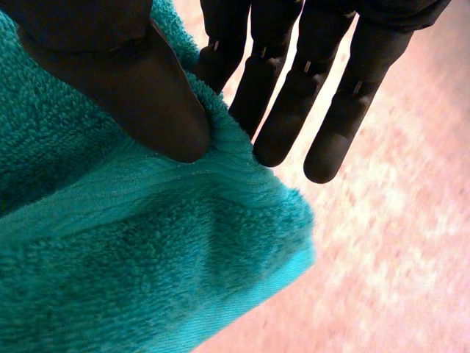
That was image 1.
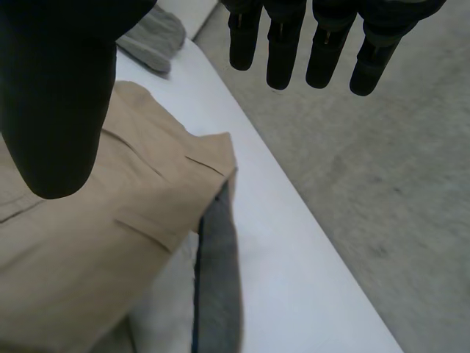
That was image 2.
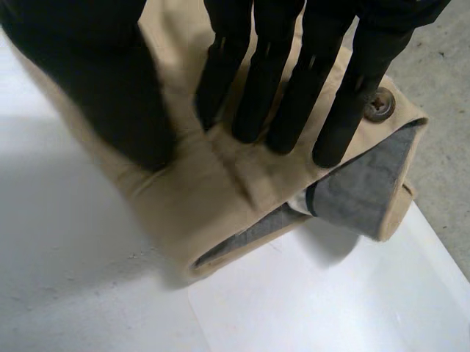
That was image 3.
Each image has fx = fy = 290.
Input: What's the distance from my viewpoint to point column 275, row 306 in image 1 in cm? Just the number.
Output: 56.9
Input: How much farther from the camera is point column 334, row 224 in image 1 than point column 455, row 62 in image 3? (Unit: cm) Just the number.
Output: 17.1
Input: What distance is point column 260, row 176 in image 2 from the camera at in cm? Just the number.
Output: 57.8
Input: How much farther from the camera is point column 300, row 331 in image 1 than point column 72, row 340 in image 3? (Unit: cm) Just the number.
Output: 48.6
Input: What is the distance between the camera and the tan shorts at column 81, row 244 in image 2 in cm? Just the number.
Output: 22.9
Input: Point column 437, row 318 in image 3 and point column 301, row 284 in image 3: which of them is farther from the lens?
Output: point column 437, row 318 in image 3
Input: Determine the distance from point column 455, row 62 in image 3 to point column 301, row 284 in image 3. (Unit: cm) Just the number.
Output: 51.7
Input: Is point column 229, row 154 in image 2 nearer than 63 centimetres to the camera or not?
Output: yes
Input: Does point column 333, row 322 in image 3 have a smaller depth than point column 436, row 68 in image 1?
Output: yes
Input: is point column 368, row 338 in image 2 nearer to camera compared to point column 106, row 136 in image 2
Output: no
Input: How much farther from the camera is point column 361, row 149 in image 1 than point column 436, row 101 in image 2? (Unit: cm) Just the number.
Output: 21.9
